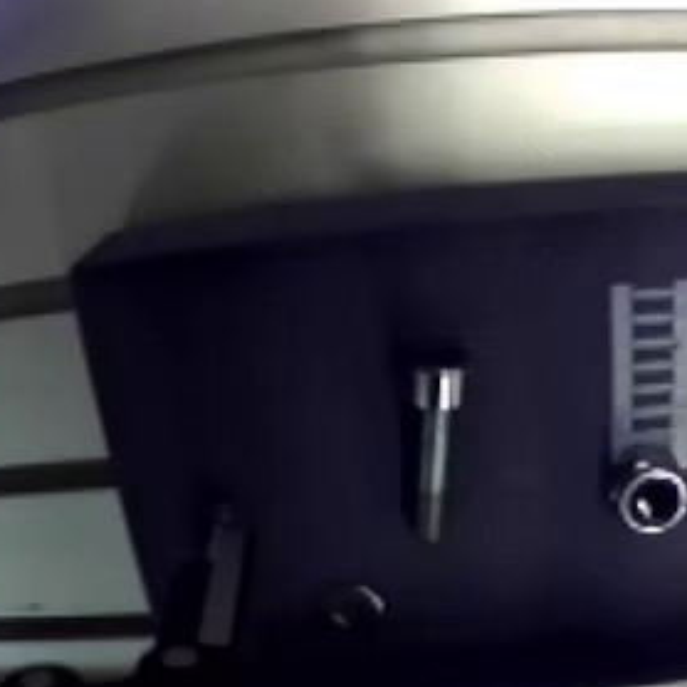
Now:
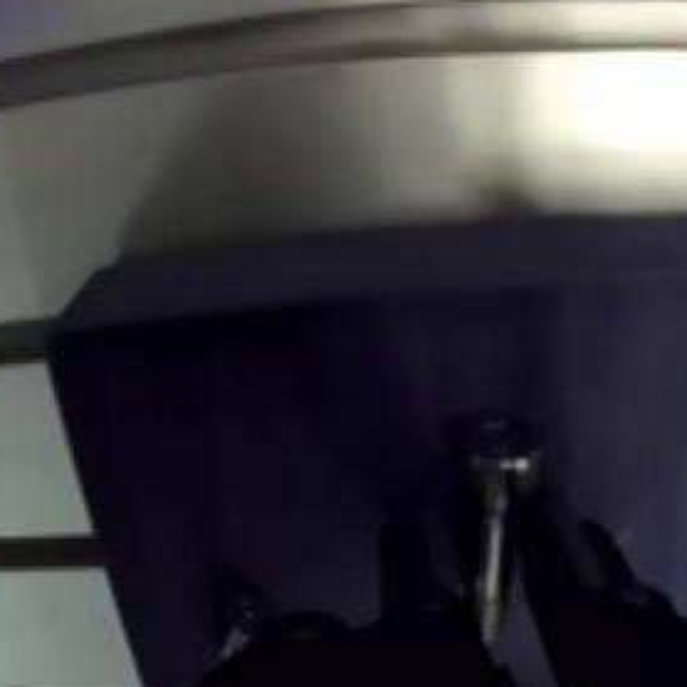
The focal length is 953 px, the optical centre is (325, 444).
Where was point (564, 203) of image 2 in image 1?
[472, 174]
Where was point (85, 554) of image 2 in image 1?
[101, 477]
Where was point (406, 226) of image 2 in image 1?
[349, 196]
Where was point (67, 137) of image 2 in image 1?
[89, 132]
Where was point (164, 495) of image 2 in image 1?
[162, 414]
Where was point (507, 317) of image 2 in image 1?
[429, 264]
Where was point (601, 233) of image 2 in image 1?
[497, 194]
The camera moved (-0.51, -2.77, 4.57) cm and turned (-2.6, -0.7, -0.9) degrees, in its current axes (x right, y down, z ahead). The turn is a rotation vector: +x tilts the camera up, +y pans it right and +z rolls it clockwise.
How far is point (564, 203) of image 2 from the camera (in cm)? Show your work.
Same point in image 1: (472, 174)
Lens distortion: too large to triangulate
Depth by eye ≈ 15.8 cm
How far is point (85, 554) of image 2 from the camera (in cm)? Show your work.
Same point in image 1: (101, 477)
Lens distortion: small
Corrected for the turn = (101, 477) rotated by (2.6, 0.7, 0.9) degrees = (113, 430)
Shift in y = 430 − 554 = -124 px
Pixels from centre = 430 − 444 = -14 px
Depth = (focal length × move down − pixels from centre × move ahead) ÷ shift = (953 × (-2.77) − (-14) × 4.57) ÷ (-124) = (-2639.81 − (-63.98)) ÷ (-124) = -2575.83 ÷ (-124) = 20.8 cm
